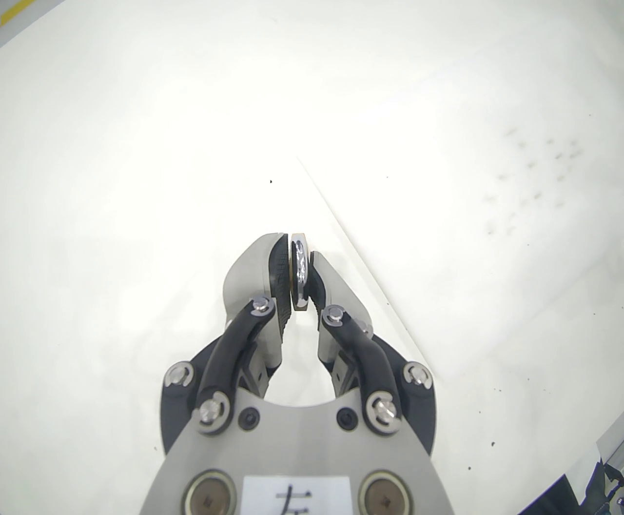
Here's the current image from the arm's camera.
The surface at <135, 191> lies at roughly 16.6 centimetres from the camera.
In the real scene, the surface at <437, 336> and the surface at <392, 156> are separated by 13.8 centimetres, point to point.
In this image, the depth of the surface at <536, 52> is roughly 18.0 centimetres.
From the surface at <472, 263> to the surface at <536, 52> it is 20.4 centimetres.
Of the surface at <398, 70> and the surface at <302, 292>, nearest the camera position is the surface at <302, 292>.
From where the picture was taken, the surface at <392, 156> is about 17.2 centimetres away.
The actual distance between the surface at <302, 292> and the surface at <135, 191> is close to 15.1 centimetres.
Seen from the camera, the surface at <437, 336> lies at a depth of 17.2 centimetres.
